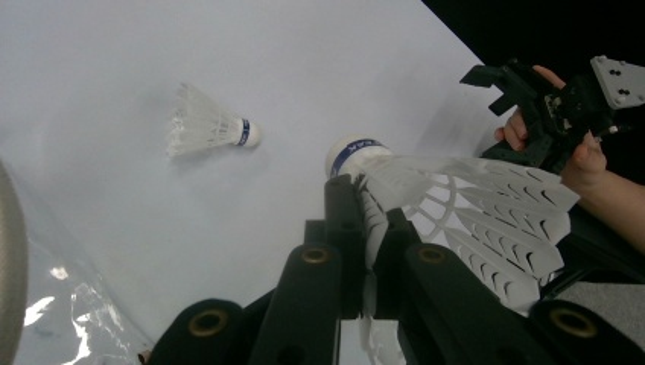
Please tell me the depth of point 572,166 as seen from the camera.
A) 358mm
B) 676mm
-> A)
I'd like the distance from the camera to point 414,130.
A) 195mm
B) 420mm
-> B)
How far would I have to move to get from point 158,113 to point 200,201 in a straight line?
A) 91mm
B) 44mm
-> A)
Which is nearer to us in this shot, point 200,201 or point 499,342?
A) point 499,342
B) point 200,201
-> A)
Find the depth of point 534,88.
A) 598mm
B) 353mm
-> B)
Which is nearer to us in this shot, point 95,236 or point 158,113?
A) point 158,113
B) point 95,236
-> B)
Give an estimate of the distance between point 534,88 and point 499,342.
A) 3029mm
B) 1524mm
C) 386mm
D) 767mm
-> C)
